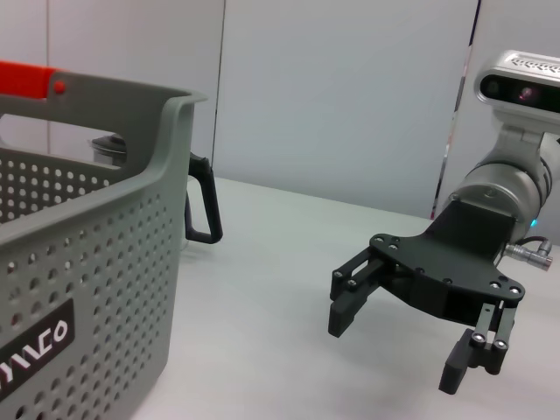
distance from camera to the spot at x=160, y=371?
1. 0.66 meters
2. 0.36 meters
2

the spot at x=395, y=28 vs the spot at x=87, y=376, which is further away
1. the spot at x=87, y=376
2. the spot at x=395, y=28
2

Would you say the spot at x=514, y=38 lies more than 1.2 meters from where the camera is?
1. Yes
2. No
2

